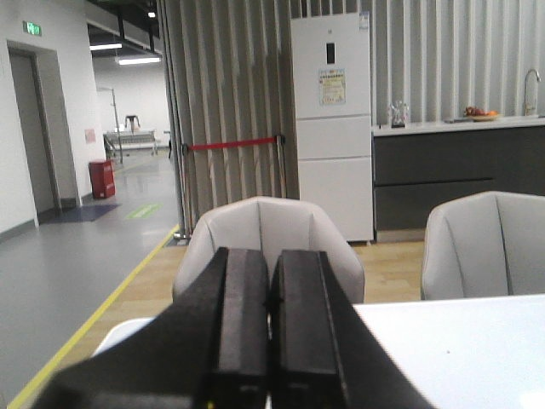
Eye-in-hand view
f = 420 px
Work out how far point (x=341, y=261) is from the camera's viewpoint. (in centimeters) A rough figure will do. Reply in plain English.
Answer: The camera sees point (x=341, y=261) at a depth of 110 centimeters.
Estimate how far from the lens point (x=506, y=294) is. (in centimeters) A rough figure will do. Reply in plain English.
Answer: The camera sees point (x=506, y=294) at a depth of 107 centimeters.
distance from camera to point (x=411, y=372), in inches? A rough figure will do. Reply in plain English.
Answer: Point (x=411, y=372) appears at a camera distance of 26 inches.
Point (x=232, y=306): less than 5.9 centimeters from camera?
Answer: No.
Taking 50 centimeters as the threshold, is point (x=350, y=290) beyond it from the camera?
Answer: Yes.
